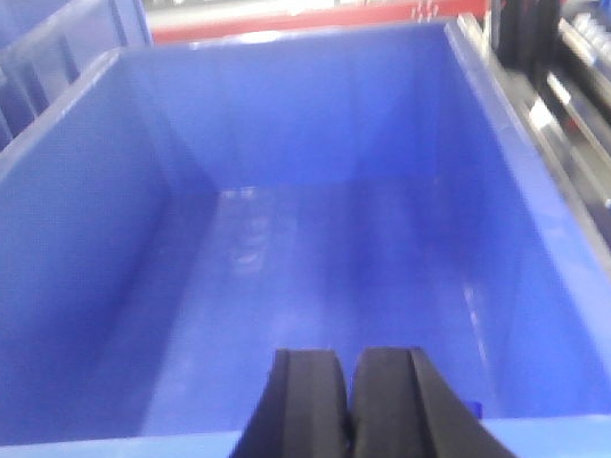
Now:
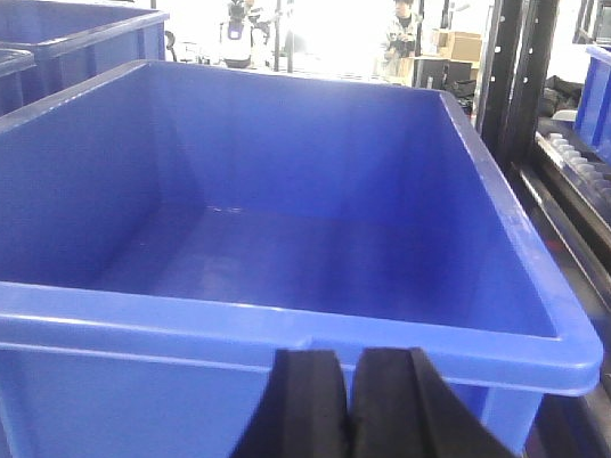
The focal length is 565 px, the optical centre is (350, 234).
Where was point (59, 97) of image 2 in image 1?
[31, 134]
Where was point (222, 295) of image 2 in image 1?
[251, 299]
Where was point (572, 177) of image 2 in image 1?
[607, 71]
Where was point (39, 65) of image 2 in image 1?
[11, 76]
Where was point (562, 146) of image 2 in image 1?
[591, 31]
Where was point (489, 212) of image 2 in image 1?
[520, 204]
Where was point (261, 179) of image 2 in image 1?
[268, 153]
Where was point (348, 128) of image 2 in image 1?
[349, 82]
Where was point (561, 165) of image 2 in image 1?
[592, 58]
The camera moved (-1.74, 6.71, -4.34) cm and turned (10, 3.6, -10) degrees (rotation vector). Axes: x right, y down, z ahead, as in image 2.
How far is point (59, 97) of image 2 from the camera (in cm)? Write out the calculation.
Same point in image 1: (31, 134)
Lens distortion: small
With the camera's turn undone = (31, 134) rotated by (-10, -3.6, 10) degrees = (5, 174)
Disparity in y = 174 − 97 = 77 px
Pixels from centre = 174 − 234 = -60 px
Depth = (focal length × move down − pixels from centre × move ahead) / disparity = (565 × 6.71 − (-60) × (-4.34)) / 77 = (3791.15 − 260.4) / 77 = 3530.75 / 77 = 45.9 cm
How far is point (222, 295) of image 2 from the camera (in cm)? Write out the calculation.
Same point in image 1: (251, 299)
Lens distortion: small
With the camera's turn undone = (251, 299) rotated by (-10, -3.6, 10) degrees = (191, 381)
Disparity in y = 381 − 295 = 86 px
Pixels from centre = 381 − 234 = 147 px
Depth = (focal length × move down − pixels from centre × move ahead) / disparity = (565 × 6.71 − 147 × (-4.34)) / 86 = (3791.15 − (-637.98)) / 86 = 4429.13 / 86 = 51.5 cm
